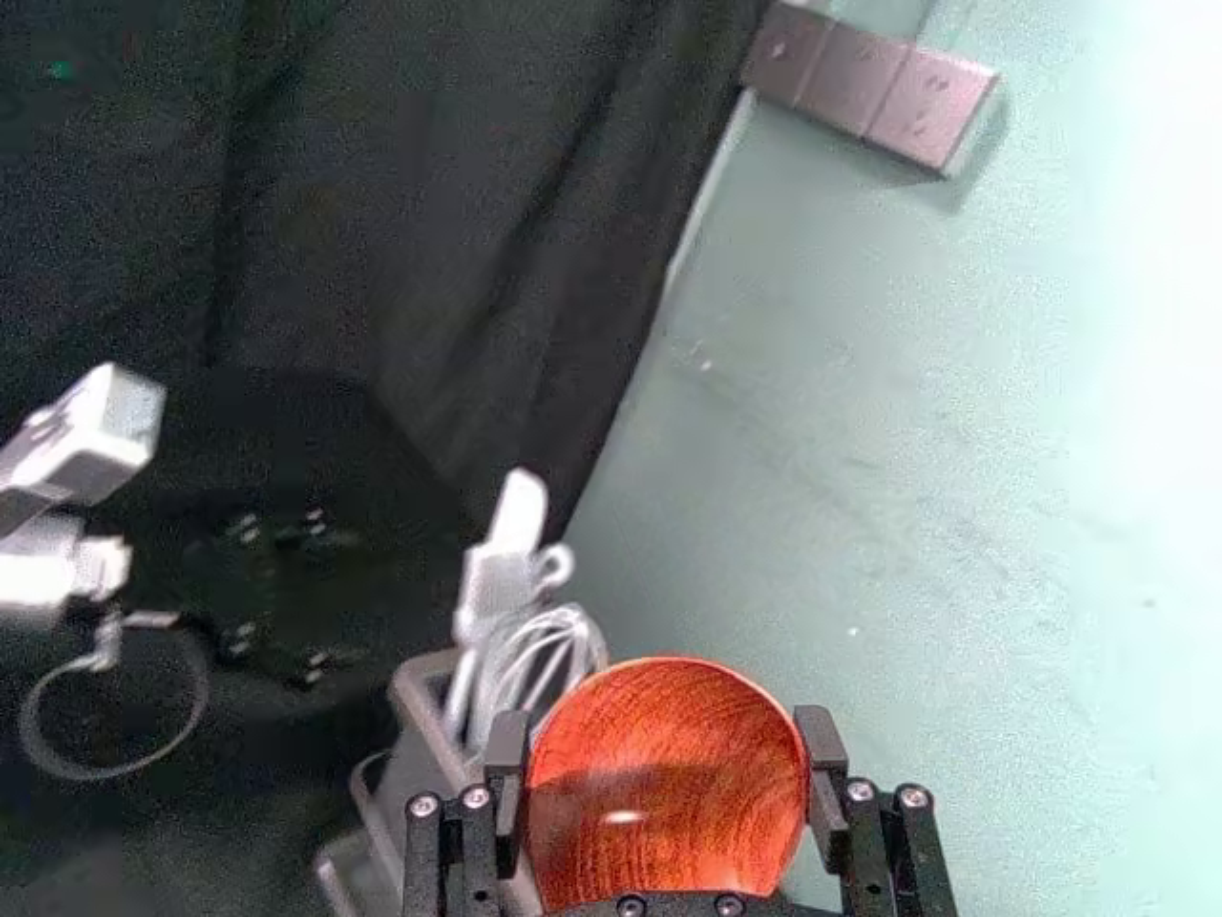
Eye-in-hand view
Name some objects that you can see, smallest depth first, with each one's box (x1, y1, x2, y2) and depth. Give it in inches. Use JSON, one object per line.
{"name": "white cable", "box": [468, 604, 609, 753], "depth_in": 13.0}
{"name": "white cable", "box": [19, 630, 210, 783], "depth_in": 16.3}
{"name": "gray plastic bin", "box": [315, 650, 542, 917], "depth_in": 16.5}
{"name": "black cloth", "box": [0, 0, 762, 531], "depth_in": 32.4}

